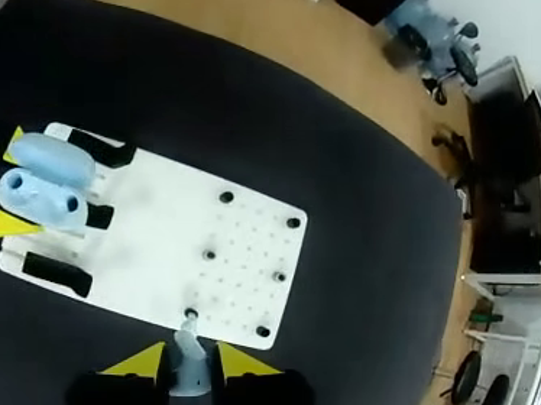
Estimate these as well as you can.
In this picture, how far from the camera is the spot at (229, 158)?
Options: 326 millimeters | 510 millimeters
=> 326 millimeters
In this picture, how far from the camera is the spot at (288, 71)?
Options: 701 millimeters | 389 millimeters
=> 389 millimeters
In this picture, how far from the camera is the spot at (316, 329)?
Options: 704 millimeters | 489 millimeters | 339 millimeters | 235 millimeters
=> 339 millimeters
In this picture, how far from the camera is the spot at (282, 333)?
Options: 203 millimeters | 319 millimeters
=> 319 millimeters
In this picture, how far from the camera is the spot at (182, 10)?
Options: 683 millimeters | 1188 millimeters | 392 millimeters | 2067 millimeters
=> 1188 millimeters
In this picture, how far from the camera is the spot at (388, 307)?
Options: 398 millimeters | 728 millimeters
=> 398 millimeters
